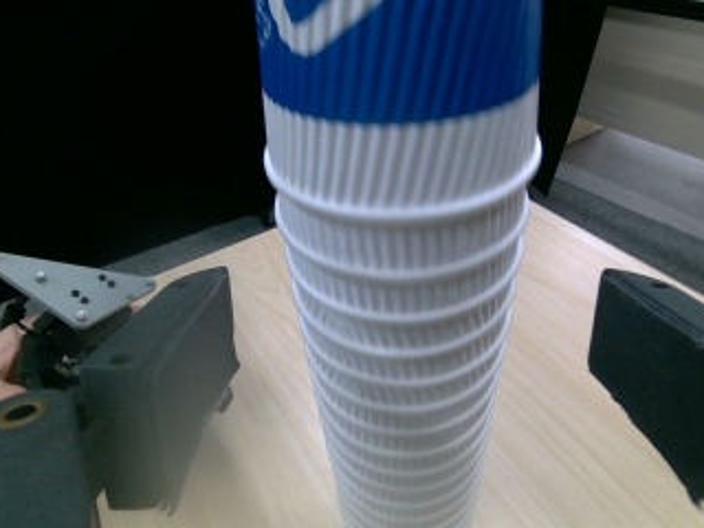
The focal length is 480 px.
Q1. Tell me the distance from the viewpoint to the spot at [507, 133].
A1. ~4.2 inches

Q2. Compare the spot at [89, 403] with the spot at [612, 364]: which one is closer to the camera?
A2. the spot at [89, 403]

Q3. Is the spot at [694, 36] nearer the camera than the spot at [480, 25], or is it the reverse?
A3. the spot at [480, 25]

Q4. Depth reading at the spot at [124, 240]?
A4. ~55.2 inches

Q5. Could you tell me how far apart the spot at [480, 25] and the spot at [89, 403] really are?
A5. ~3.7 inches

